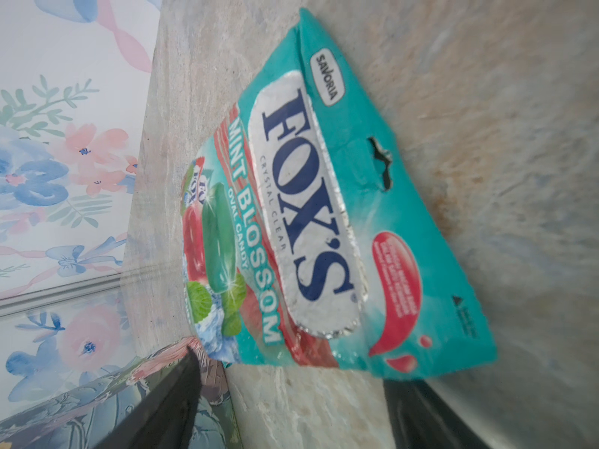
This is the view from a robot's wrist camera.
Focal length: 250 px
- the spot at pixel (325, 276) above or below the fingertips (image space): above
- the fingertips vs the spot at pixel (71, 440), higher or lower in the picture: higher
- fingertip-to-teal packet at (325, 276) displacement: 0.012 m right; 0.035 m up; 0.006 m forward
